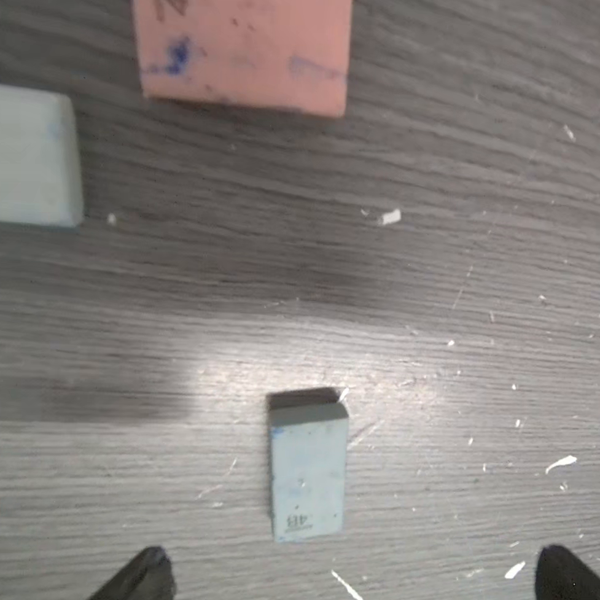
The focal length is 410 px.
Query: If you measured straight from the pale grey rectangular rubber eraser at (308, 429) to the pink eraser at (251, 45) with a ruler, what would you get (m)? Tell me briefly.
Result: ~0.095m
Query: how wide would u say the pale grey rectangular rubber eraser at (308, 429) is
(in m) Answer in a sentence.
Result: I'd put it at 0.024m.
Query: quick check: the pink eraser at (251, 45) or the pale grey rectangular rubber eraser at (308, 429) closer to cam? Answer in a sentence.
Result: I'd say the pink eraser.
Query: How long is the pale grey rectangular rubber eraser at (308, 429) (m)? Answer in a sentence.
Result: It comes to about 0.045m.
